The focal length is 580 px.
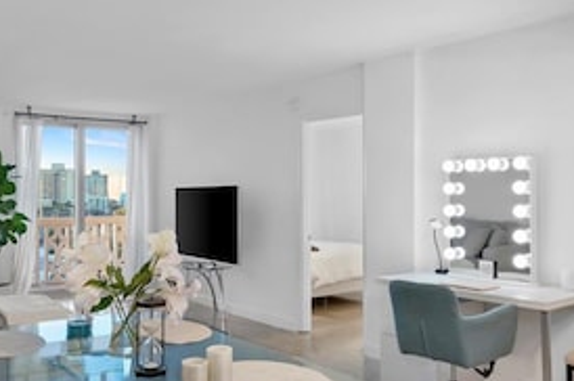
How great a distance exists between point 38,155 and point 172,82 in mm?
2521

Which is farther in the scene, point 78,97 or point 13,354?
point 78,97

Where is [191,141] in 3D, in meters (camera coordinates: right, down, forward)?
(-1.17, -0.59, 6.93)

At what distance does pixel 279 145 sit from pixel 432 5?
2.64m

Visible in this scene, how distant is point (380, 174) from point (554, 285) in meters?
1.51

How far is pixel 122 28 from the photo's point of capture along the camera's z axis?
12.1 ft

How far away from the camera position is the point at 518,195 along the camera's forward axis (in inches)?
154

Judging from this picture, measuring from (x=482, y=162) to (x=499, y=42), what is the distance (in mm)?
815

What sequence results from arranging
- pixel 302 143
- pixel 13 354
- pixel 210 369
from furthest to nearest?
1. pixel 302 143
2. pixel 13 354
3. pixel 210 369

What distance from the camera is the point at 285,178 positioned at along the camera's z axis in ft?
18.6

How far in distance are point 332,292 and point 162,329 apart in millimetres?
4639

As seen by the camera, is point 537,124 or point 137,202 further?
point 137,202

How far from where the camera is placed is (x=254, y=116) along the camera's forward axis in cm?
604

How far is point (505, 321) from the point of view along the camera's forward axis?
3.30 metres

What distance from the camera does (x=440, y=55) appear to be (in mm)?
4379

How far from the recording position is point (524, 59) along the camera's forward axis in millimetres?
3926

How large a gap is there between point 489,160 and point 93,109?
4.95 m

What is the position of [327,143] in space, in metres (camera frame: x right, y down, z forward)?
(0.55, -0.67, 8.32)

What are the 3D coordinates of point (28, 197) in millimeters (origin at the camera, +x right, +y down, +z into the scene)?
(-3118, 85, 6788)

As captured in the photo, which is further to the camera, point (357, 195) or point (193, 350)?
point (357, 195)

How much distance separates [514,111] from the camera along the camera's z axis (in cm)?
398

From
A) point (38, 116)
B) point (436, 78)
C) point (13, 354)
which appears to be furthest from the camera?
point (38, 116)

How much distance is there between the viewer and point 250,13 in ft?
11.3
